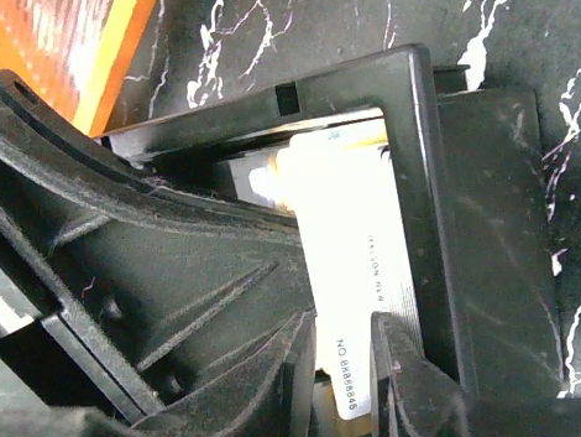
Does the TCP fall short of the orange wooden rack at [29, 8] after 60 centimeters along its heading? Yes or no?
No.
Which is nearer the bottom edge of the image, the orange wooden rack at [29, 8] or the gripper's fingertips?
The gripper's fingertips.
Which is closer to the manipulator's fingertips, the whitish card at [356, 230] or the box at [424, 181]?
whitish card
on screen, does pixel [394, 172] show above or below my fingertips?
Above.
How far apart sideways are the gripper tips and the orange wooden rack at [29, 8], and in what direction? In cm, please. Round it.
20 to the left
